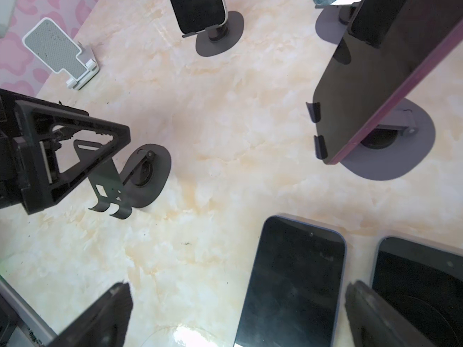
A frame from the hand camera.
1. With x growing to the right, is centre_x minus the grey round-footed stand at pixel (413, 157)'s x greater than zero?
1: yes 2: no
2
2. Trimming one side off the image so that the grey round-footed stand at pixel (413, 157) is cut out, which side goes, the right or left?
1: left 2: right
2
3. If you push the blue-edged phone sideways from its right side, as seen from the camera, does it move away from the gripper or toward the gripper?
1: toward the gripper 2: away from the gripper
1
